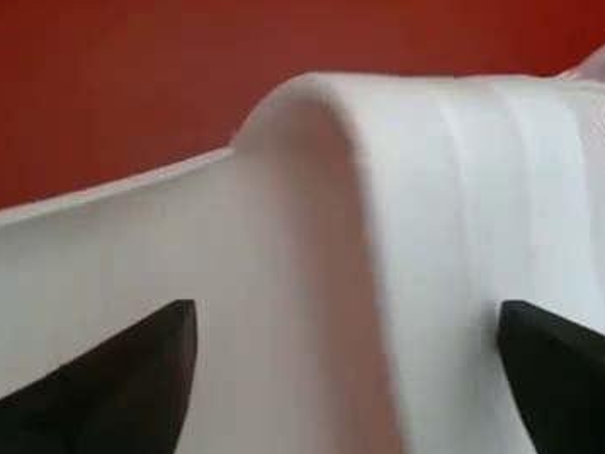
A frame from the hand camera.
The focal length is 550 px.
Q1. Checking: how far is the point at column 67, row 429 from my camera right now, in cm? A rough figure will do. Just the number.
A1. 6

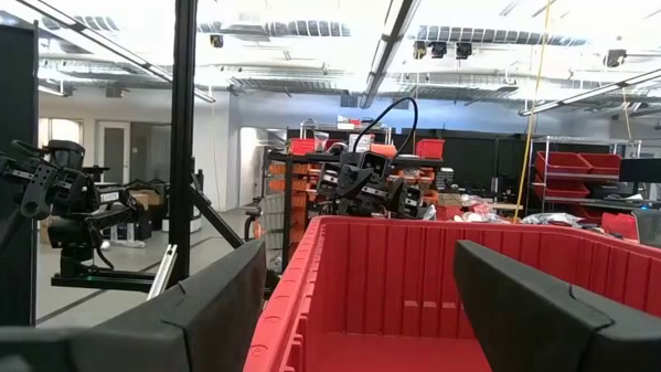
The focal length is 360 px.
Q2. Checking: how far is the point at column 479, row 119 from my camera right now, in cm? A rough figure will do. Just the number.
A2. 519

